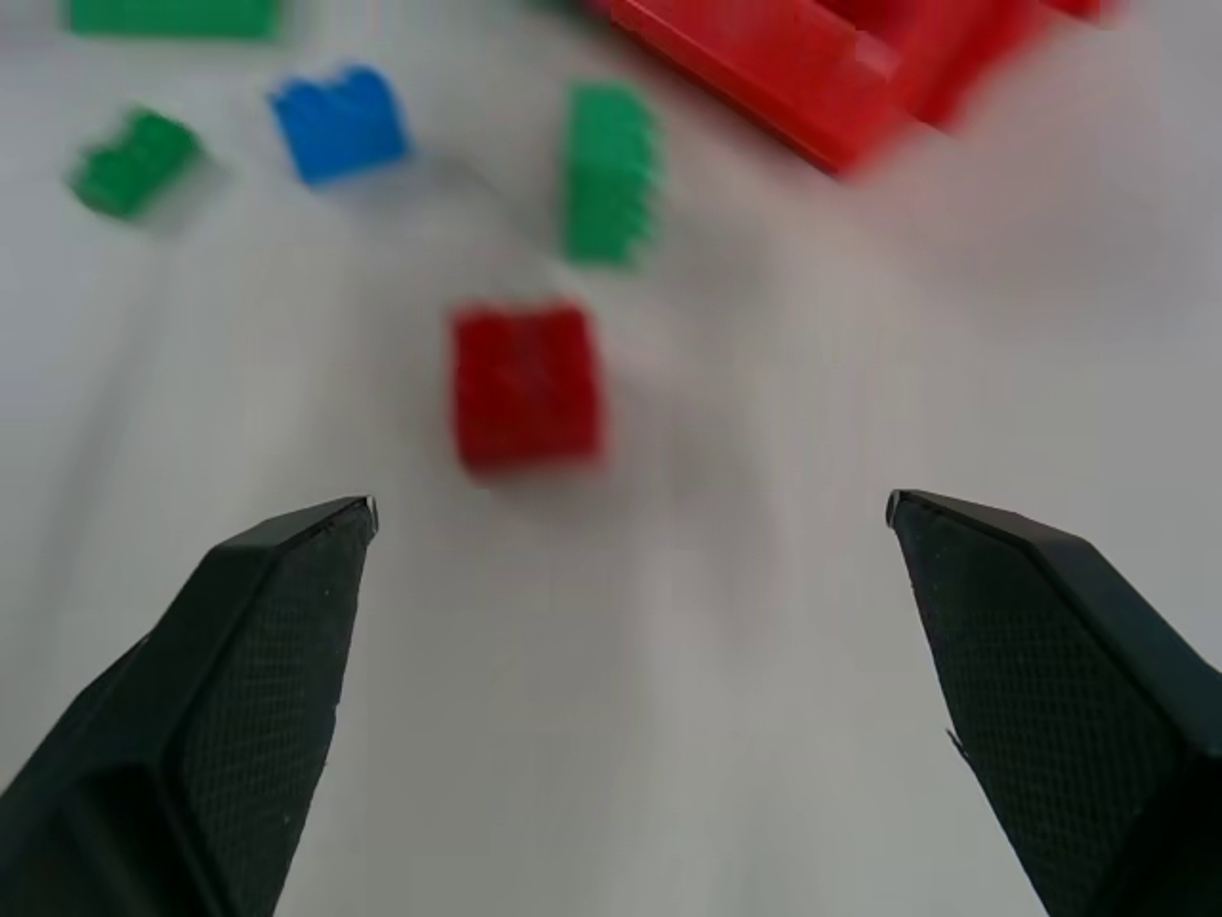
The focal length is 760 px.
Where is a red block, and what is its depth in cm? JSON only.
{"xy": [527, 384], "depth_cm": 17.6}
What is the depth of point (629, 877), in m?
0.139
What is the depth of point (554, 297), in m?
0.208
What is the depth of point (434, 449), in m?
0.183
